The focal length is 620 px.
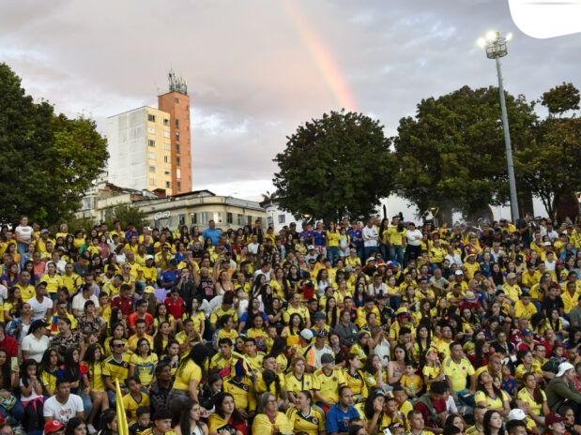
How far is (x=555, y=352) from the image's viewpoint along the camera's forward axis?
1354 centimetres

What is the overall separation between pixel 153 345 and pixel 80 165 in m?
31.5

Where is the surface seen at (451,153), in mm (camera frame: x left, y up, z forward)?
(-8676, 3461, 34435)

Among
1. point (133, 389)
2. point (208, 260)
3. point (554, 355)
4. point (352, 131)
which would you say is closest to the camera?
point (133, 389)

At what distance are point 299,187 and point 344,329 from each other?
21.8m

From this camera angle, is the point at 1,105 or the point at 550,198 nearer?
the point at 1,105

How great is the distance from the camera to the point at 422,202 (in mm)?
35985

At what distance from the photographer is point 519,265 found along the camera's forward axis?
61.7 ft

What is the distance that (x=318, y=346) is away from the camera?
39.3 feet

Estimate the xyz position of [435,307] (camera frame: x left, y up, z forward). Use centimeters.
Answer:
(-361, -227, 1585)

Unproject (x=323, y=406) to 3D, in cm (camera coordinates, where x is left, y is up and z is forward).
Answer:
(-54, -317, 1049)

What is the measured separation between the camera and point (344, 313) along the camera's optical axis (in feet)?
45.7

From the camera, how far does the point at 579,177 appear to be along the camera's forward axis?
3661 centimetres

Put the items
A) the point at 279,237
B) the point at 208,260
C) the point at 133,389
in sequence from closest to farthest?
1. the point at 133,389
2. the point at 208,260
3. the point at 279,237

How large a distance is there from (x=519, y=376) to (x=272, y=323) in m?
4.81

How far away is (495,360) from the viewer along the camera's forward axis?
38.9 feet

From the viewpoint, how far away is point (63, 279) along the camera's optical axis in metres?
13.8

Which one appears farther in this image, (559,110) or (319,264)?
(559,110)

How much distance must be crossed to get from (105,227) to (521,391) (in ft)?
37.1

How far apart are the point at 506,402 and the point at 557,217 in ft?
121

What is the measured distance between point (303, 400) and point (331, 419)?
0.53 m

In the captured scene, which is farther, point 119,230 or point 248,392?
point 119,230

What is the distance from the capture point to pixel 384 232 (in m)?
20.6
